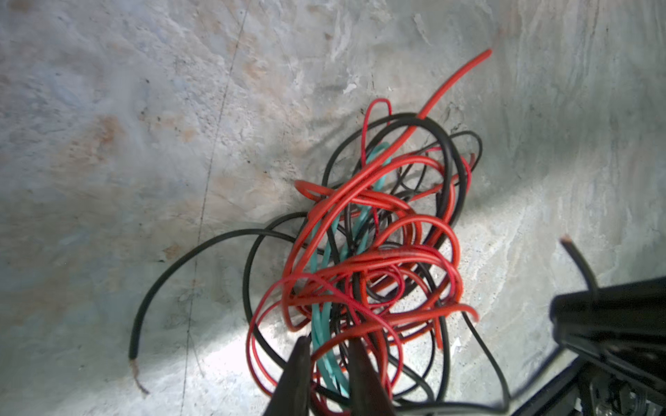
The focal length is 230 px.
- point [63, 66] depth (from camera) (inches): 4
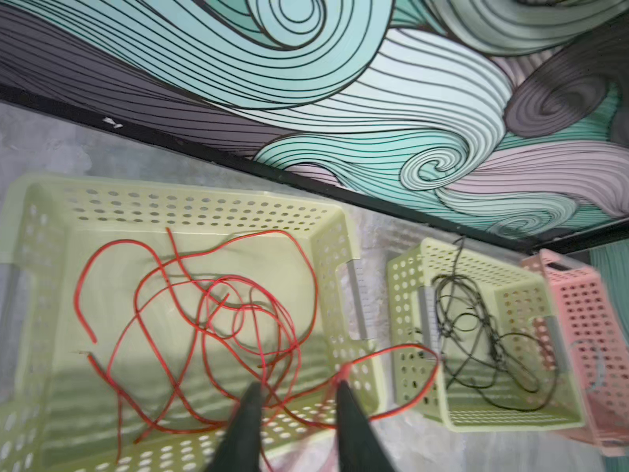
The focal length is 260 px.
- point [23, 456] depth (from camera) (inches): 6
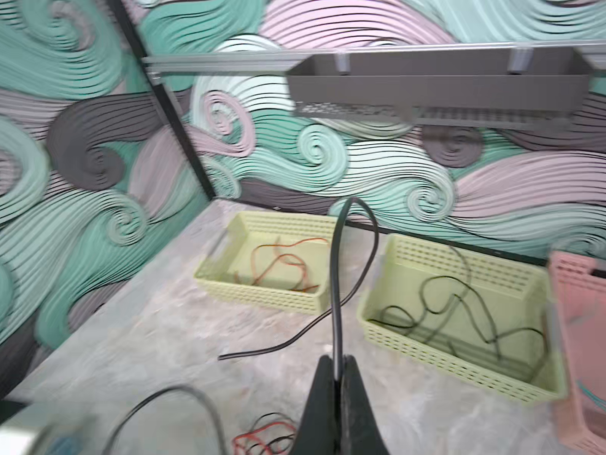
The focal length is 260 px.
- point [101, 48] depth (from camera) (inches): 25
